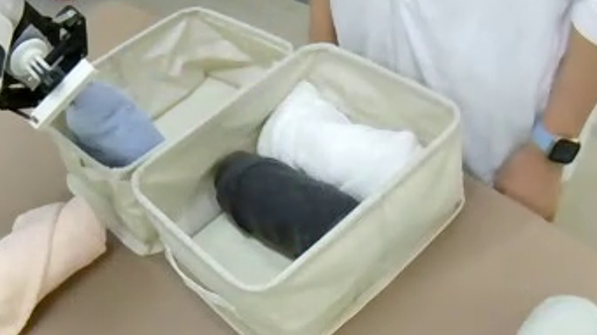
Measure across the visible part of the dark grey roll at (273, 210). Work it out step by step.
Actual size ≈ 8.1 cm
Endpoints: (260, 238), (294, 169)
Size in the image = √((294 − 260)² + (238 − 169)²) = 77 px
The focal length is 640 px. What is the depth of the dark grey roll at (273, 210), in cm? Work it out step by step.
Depth = focal length × actual size / size in the image = 640 × 8.1 / 77 = 67.3 cm
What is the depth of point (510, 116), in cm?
63.6
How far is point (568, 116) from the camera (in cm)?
58.7
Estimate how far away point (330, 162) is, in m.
0.660
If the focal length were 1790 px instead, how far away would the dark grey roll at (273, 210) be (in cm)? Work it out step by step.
Depth = focal length × actual size / size in the image = 1790 × 8.1 / 77 = 188.3 cm
